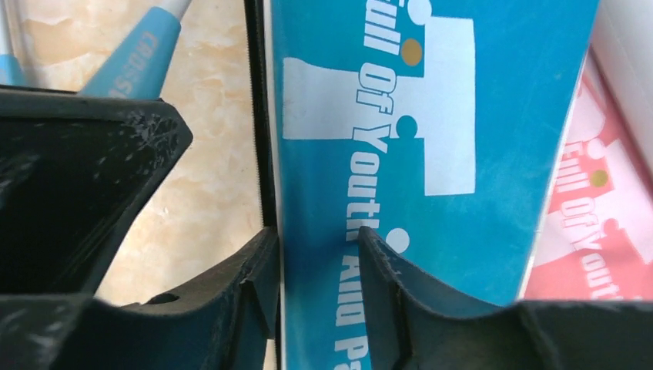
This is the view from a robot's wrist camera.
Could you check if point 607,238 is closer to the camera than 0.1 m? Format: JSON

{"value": false}

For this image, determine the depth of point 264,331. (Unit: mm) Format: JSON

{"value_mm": 106}

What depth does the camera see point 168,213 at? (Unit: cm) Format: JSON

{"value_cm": 22}

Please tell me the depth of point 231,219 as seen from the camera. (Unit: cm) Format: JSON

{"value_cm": 23}

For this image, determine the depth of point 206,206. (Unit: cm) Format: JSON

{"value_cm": 23}

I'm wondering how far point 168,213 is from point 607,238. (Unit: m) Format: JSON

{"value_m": 0.29}

